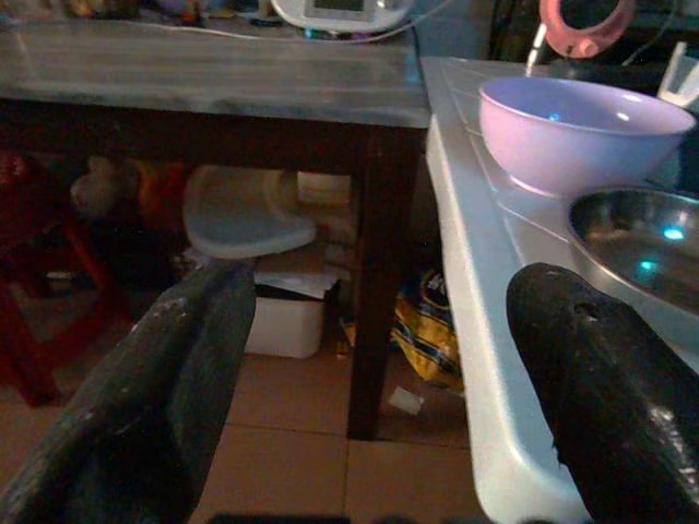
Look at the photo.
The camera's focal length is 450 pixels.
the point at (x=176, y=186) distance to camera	104.3 centimetres
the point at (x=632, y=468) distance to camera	6.0 centimetres
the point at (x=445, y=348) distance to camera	89.0 centimetres
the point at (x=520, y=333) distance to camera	9.4 centimetres
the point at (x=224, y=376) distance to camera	8.0 centimetres
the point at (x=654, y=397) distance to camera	5.8 centimetres
